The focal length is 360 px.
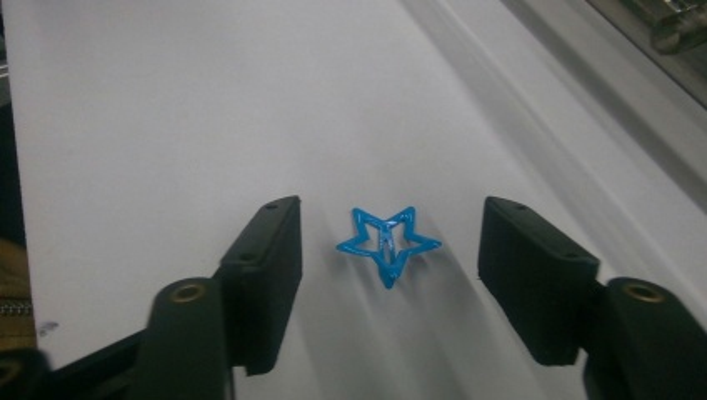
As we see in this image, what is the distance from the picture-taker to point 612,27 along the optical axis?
0.533ft

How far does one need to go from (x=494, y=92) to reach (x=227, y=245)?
0.388ft

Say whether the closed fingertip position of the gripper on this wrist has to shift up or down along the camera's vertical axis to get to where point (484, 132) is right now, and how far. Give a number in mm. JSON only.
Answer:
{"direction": "up", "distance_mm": 35}

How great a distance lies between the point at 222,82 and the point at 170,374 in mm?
123

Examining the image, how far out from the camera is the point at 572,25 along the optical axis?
0.536 feet

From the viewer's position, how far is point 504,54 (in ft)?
0.511

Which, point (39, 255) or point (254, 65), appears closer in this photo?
point (39, 255)

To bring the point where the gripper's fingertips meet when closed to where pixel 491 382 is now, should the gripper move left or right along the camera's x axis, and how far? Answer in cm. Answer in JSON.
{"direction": "right", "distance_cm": 3.1}

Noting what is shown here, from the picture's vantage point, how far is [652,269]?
0.385 ft

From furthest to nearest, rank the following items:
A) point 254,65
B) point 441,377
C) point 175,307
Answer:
point 254,65
point 441,377
point 175,307

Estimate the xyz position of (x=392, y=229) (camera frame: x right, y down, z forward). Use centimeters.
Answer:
(1.3, 0.9, 11.9)

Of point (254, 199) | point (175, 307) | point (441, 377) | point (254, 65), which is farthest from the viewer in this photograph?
point (254, 65)

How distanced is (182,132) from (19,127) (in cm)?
6.0

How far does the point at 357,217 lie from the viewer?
12.0 centimetres

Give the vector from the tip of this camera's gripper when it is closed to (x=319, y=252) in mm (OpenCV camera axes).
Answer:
(-20, 8, 5)

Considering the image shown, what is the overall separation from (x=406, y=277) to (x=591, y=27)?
0.478 feet

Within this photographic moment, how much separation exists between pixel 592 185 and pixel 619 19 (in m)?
0.054

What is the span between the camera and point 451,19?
0.537ft

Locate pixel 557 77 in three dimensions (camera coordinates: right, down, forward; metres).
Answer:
(0.086, -0.052, 0.151)

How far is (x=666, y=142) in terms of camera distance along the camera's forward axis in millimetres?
138

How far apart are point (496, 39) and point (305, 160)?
0.103 m

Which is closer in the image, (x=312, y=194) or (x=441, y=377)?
(x=441, y=377)

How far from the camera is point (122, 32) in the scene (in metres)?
0.154

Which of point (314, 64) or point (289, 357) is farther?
point (314, 64)

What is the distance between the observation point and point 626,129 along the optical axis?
14.0 centimetres

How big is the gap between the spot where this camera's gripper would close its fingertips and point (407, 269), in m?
0.017

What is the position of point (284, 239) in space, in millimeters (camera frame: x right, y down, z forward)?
(-15, 9, 81)
